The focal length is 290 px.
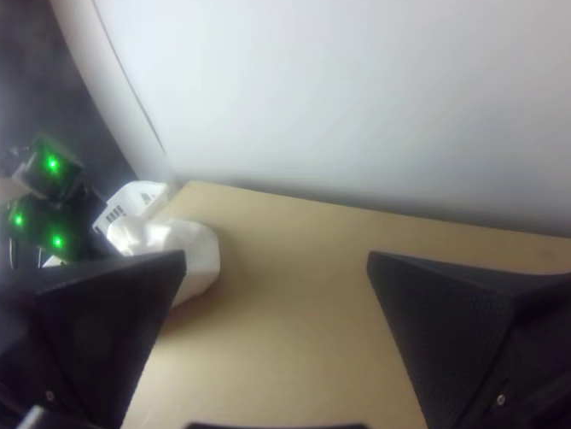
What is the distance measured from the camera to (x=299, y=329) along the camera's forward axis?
16.15 inches

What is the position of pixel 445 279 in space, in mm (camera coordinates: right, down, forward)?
(40, 17, 65)

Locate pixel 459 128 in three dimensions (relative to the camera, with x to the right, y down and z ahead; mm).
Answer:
(299, -139, 422)

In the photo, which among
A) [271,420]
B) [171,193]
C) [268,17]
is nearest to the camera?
[271,420]

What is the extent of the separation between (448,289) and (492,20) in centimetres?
43.2

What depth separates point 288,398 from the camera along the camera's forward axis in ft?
1.093

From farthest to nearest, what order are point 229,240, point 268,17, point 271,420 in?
point 229,240
point 268,17
point 271,420

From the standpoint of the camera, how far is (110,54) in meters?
0.869

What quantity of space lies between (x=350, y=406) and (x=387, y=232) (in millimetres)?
296

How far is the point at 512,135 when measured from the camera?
0.365 m

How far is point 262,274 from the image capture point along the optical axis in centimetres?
51.1

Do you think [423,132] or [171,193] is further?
[171,193]

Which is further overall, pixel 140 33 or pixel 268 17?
pixel 140 33

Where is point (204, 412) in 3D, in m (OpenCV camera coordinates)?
(-0.112, 0.288, 0.340)

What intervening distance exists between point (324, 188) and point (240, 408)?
0.541m

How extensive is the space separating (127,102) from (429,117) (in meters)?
1.139

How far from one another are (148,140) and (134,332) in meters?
1.271

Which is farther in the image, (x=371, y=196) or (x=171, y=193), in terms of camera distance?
(x=171, y=193)

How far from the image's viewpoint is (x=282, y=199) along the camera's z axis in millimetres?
651

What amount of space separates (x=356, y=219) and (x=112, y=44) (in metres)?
1.042

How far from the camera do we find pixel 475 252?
39.4 cm

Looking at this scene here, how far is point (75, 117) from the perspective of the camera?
1.211m

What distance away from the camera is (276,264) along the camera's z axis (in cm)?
52.0
